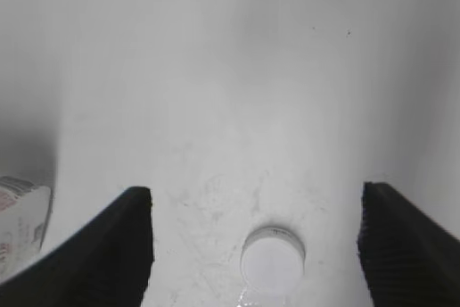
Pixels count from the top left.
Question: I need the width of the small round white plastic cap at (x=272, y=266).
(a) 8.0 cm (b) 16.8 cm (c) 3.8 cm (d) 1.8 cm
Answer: c

